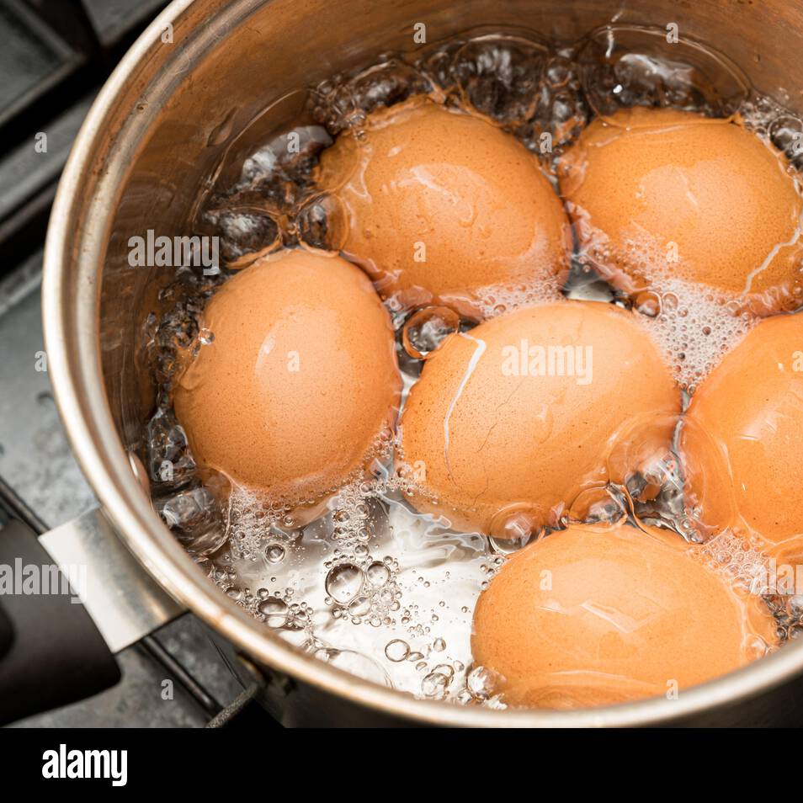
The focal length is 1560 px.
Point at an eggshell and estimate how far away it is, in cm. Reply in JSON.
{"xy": [612, 620], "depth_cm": 28.6}
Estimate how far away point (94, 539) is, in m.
0.275
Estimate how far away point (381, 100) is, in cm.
34.7
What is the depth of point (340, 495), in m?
0.317
